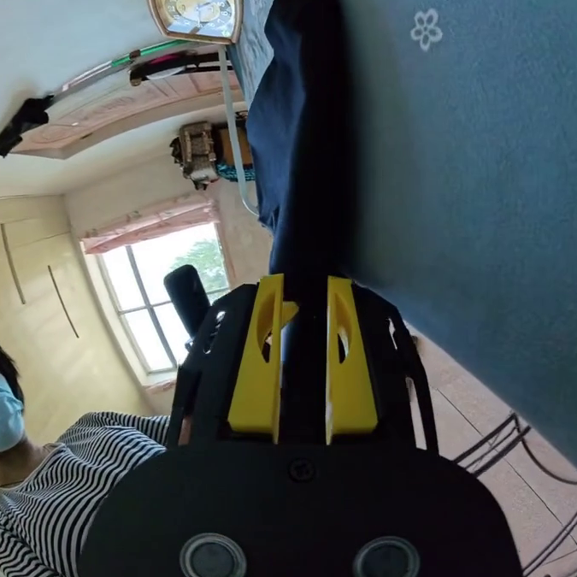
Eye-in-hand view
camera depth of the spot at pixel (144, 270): 5483 mm
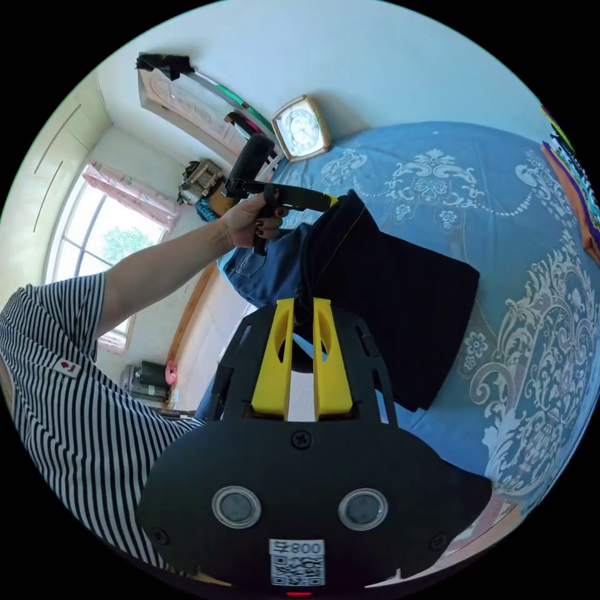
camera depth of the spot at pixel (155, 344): 4761 mm
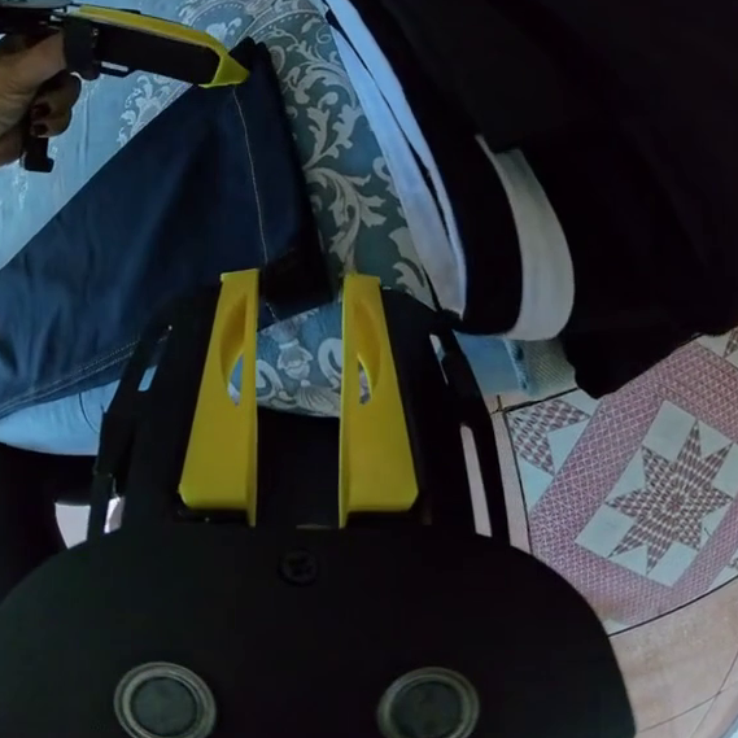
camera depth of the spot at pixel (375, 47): 140 mm
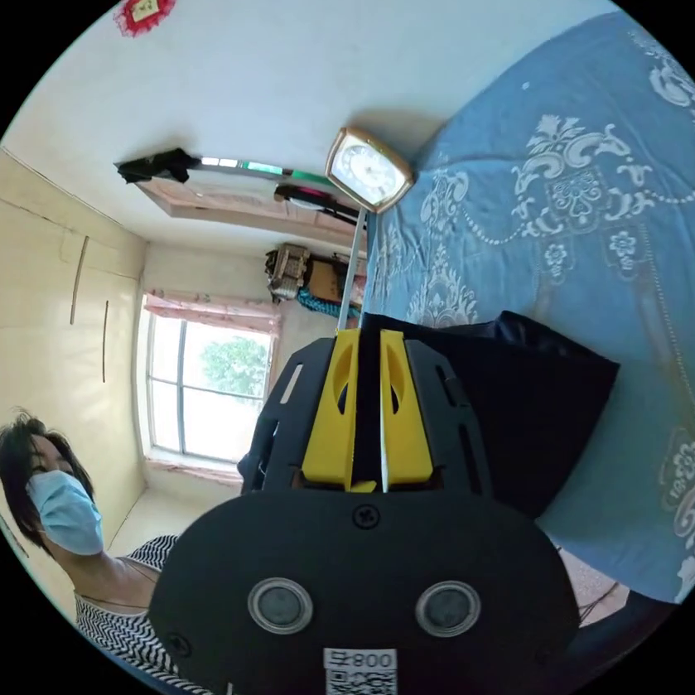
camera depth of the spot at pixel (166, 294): 4560 mm
